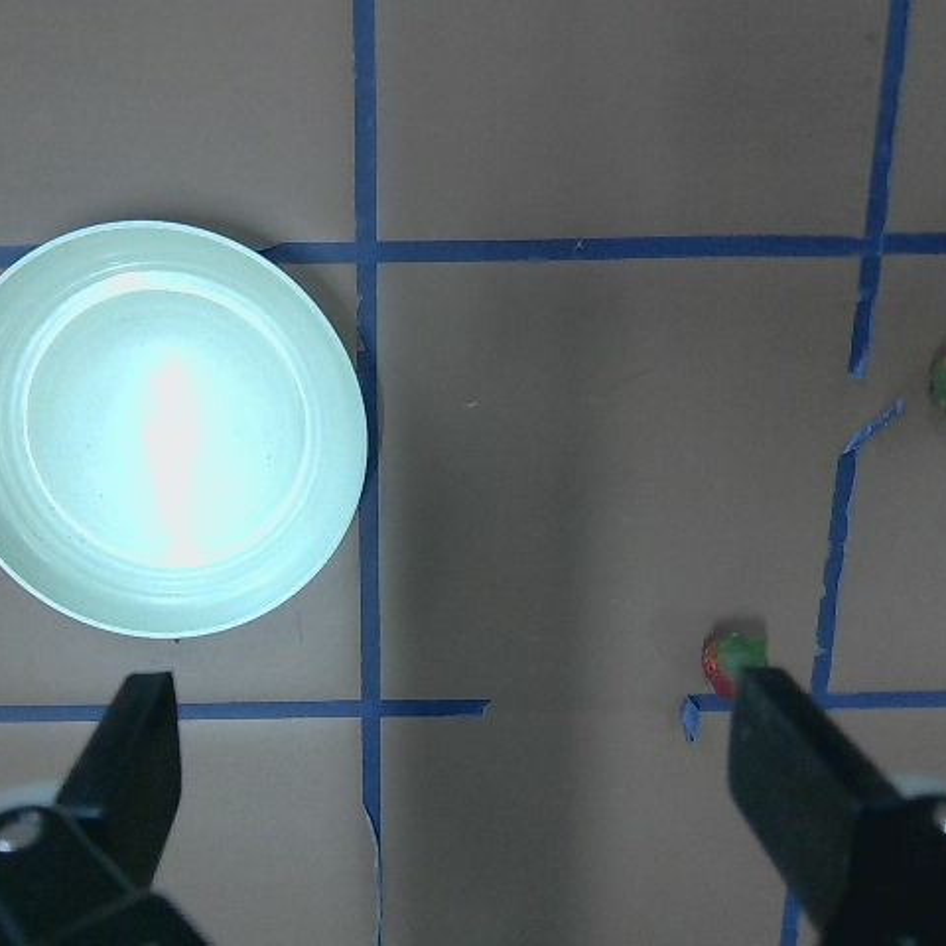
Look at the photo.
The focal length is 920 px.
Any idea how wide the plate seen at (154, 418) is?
19.9 centimeters

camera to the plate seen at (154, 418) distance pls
44.6 centimeters

